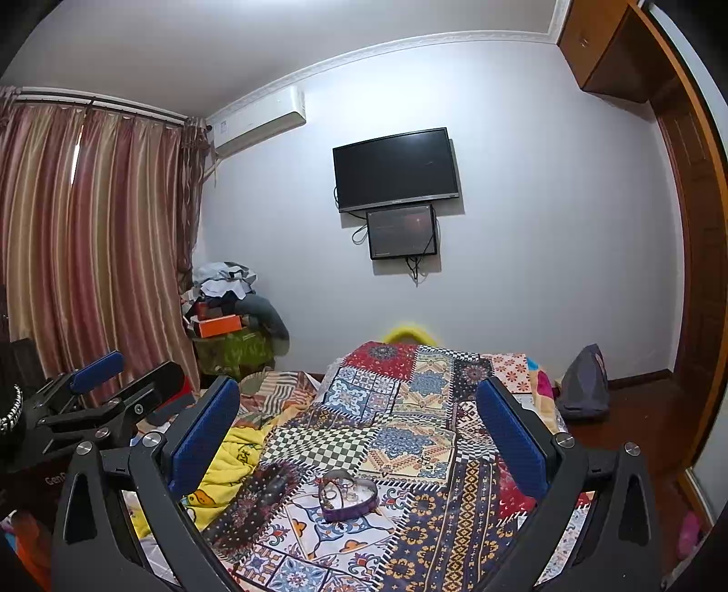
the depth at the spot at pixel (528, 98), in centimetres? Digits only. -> 114.4
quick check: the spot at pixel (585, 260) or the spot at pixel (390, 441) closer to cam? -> spot at pixel (390, 441)
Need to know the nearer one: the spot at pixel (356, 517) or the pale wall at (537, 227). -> spot at pixel (356, 517)
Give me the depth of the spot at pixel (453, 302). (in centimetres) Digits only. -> 155.5
